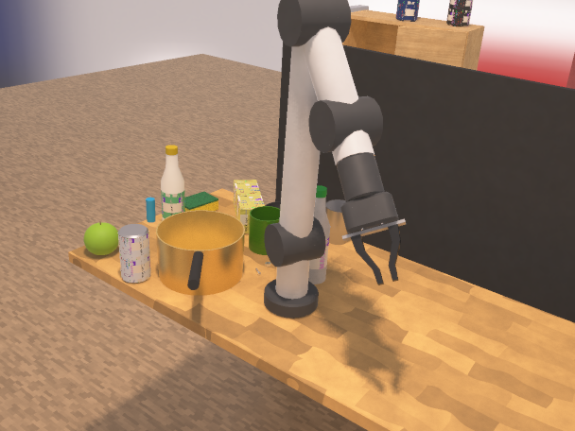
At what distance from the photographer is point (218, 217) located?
148.8 centimetres

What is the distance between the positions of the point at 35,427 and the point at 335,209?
51.01 inches

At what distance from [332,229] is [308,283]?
0.26 meters

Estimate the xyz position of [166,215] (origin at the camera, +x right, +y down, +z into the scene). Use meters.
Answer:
(-0.312, 0.001, 1.595)

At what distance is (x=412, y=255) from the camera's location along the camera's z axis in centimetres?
189.1

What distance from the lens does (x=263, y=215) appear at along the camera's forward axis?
158.2 cm

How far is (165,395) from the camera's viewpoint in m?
2.24

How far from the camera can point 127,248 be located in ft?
4.43

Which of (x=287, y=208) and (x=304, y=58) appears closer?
(x=304, y=58)

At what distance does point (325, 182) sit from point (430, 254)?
41.5 centimetres

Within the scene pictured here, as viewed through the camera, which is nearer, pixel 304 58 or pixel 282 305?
pixel 304 58

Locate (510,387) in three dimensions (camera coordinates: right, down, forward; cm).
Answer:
(41.6, 32.1, 114.0)

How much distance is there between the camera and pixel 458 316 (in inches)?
52.76

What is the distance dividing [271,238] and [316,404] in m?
1.17

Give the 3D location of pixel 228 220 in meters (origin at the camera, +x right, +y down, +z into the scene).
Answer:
(-0.142, 0.012, 1.478)

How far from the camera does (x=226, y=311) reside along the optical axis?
131.5cm

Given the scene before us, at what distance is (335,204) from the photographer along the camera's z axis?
1623mm

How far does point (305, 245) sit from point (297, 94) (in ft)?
1.03

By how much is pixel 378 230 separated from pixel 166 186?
713mm

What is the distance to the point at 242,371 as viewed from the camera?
2378 millimetres
